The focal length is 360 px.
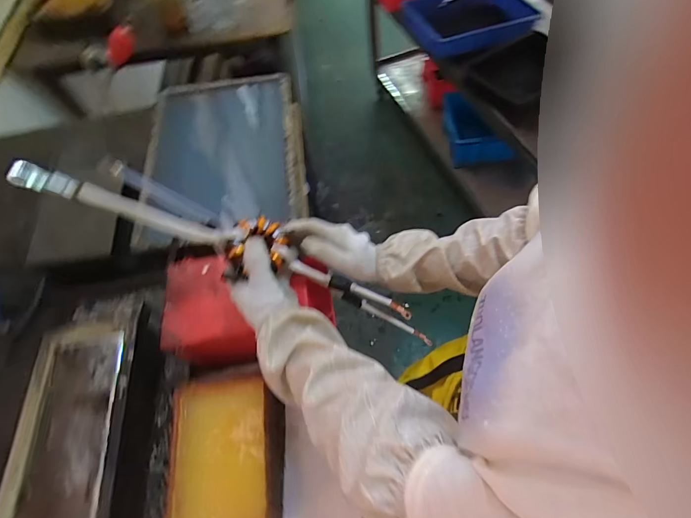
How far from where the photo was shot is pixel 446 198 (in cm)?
156.8

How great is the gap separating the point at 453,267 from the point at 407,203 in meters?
1.179

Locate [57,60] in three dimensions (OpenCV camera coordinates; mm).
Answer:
(-831, -577, 1145)

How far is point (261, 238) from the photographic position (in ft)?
1.525

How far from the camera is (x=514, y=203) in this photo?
1486 millimetres

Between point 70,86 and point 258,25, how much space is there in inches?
24.36

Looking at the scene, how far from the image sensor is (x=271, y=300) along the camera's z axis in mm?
454

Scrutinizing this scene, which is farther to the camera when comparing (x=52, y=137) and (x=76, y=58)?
(x=76, y=58)

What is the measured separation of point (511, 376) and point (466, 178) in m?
1.436

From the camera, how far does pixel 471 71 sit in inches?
45.20

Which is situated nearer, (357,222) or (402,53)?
(357,222)

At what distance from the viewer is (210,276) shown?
549 mm

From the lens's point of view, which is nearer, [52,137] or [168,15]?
[52,137]

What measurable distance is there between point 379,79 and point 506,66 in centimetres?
101.2

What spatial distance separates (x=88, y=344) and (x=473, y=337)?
550mm

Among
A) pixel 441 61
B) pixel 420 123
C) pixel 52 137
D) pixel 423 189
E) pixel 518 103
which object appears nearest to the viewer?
pixel 52 137

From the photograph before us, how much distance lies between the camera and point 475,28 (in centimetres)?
125.6

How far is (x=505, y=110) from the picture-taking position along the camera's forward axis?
109.0cm

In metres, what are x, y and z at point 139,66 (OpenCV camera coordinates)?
(-0.629, -0.590, 1.193)

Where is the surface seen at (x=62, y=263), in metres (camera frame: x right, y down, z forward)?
(-0.485, 0.009, 0.664)

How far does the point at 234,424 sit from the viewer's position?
505 millimetres

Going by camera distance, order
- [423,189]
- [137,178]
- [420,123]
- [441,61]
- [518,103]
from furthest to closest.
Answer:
[420,123] > [423,189] > [441,61] > [518,103] > [137,178]

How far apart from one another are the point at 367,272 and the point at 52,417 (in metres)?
0.460
